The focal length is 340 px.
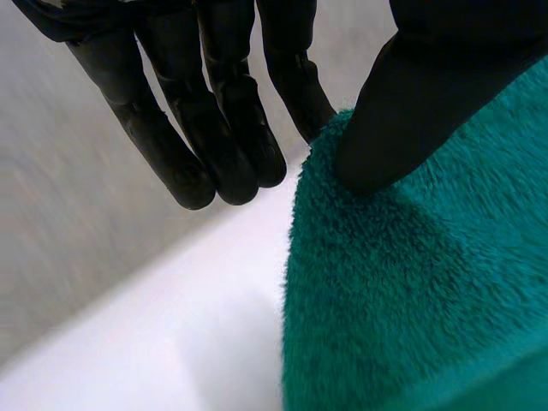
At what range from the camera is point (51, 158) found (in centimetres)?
48.4

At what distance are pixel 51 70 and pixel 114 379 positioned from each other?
0.42 meters

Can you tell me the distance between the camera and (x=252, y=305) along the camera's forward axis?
438 mm

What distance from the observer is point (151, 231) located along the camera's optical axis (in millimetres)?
574

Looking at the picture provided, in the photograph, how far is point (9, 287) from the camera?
1.596 ft

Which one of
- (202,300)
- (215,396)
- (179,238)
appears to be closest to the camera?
(215,396)

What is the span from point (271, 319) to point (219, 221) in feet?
0.89

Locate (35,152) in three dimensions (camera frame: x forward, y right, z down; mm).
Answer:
(473, -340, -79)

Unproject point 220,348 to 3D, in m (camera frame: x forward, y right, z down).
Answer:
(0.399, -0.065, 0.167)

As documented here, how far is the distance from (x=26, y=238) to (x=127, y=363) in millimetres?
240

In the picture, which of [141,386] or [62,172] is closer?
[141,386]

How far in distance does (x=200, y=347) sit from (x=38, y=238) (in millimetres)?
300

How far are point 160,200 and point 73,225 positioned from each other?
136 mm

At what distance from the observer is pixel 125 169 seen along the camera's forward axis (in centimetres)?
53.7

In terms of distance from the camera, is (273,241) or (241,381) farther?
(273,241)

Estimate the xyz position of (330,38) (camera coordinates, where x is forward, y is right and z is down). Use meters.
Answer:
(0.683, 0.113, -0.348)

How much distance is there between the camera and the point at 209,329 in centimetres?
43.0

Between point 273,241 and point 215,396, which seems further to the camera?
point 273,241

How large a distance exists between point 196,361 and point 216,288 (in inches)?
4.67

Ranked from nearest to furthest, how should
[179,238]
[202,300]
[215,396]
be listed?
[215,396] < [202,300] < [179,238]

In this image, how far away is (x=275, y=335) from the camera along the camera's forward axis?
0.39 meters

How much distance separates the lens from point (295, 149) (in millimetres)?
693

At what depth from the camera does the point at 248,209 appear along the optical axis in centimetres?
65.2
